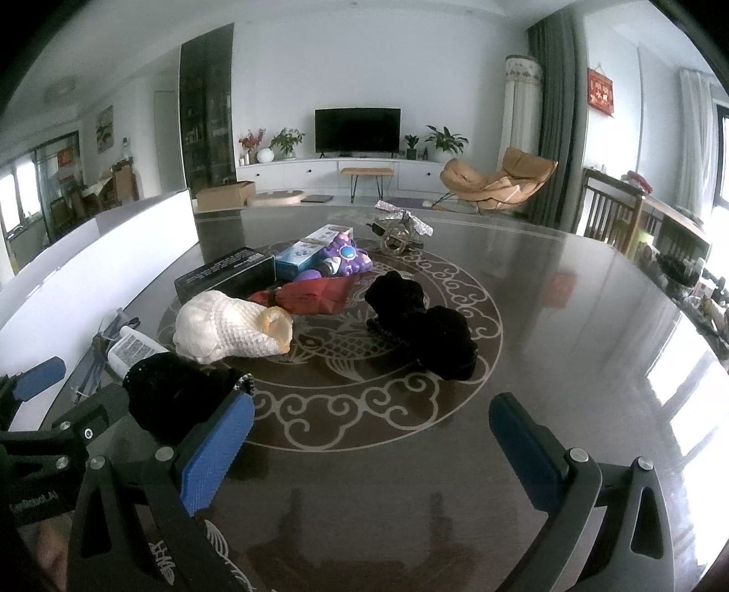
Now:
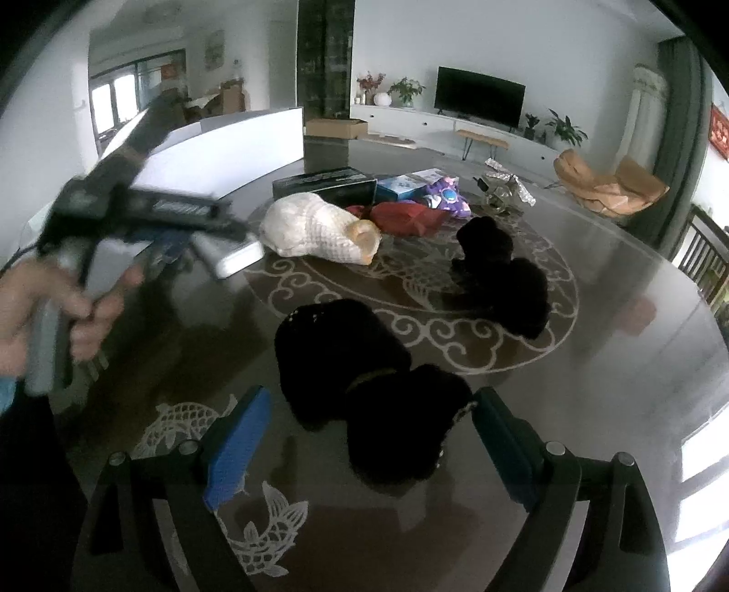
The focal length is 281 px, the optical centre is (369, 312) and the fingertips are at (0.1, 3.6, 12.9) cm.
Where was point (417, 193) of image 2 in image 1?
[315, 259]
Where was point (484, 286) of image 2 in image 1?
[405, 340]
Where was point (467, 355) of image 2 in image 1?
[409, 414]
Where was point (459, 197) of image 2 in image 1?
[358, 251]
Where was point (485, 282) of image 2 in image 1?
[406, 337]
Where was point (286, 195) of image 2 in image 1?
[190, 296]
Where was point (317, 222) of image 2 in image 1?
[227, 324]
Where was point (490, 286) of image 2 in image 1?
[411, 341]
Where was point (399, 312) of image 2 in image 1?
[331, 393]
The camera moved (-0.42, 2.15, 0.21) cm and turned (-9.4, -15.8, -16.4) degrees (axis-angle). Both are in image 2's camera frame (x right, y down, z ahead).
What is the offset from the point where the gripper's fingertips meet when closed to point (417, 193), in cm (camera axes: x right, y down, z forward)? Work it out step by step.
Same point in image 1: (315, 259)
Lens distortion: too large to triangulate
Depth ≈ 28.3 cm
Right of the camera ≈ 5.2 cm
Down from the camera ≈ -12.9 cm
Offset = (right, down, depth) - fingertips = (5.2, -12.9, 28.3) - (0.1, 3.6, 12.9) = (5.1, -16.5, 15.4) cm
Between the fingers? no
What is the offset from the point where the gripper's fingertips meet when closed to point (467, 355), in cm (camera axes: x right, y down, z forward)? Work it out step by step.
Same point in image 1: (409, 414)
Lens distortion: too large to triangulate
Depth ≈ 16.0 cm
Right of the camera ≈ 5.9 cm
Down from the camera ≈ 2.6 cm
Offset = (right, down, depth) - fingertips = (5.9, 2.6, 16.0) - (0.1, 3.6, 12.9) = (5.8, -1.0, 3.1) cm
Between the fingers? no
